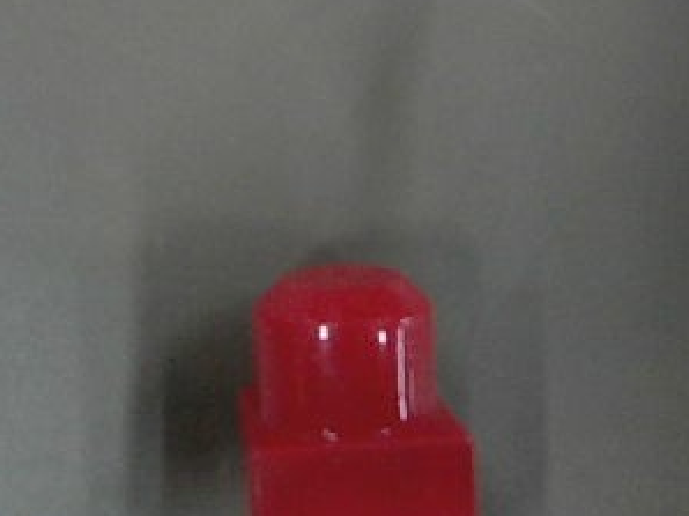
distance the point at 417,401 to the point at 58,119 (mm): 69
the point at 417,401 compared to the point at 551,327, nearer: point at 417,401
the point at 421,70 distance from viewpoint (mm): 172
